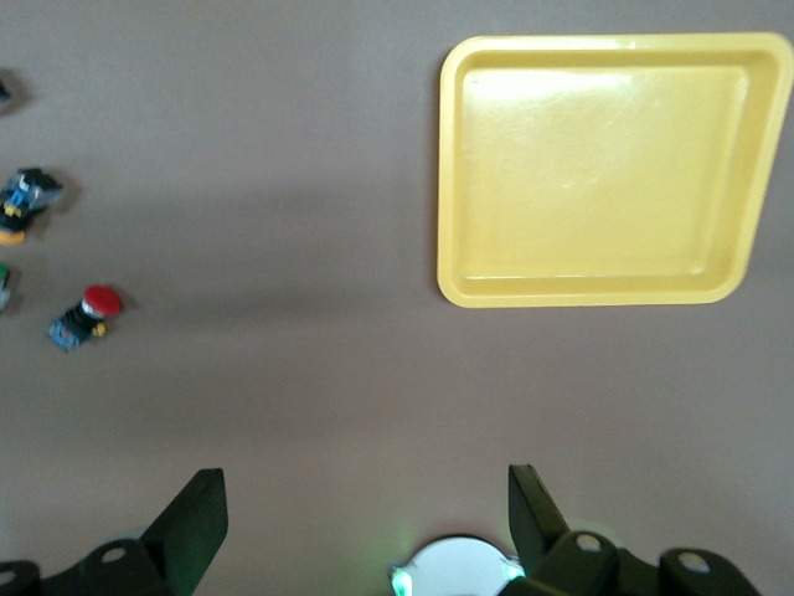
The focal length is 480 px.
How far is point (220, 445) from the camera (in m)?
0.609
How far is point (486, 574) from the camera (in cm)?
63.0
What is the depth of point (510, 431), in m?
0.610
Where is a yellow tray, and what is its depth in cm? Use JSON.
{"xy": [608, 167], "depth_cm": 50.0}
